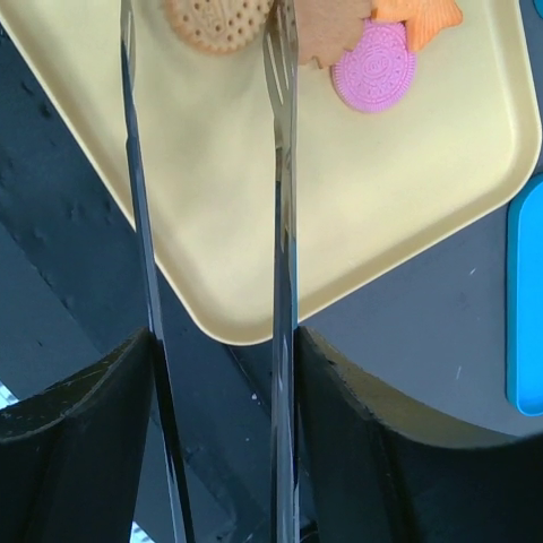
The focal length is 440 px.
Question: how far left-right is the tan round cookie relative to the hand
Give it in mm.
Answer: left: 5 millimetres

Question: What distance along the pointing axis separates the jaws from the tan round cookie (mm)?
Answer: around 123 millimetres

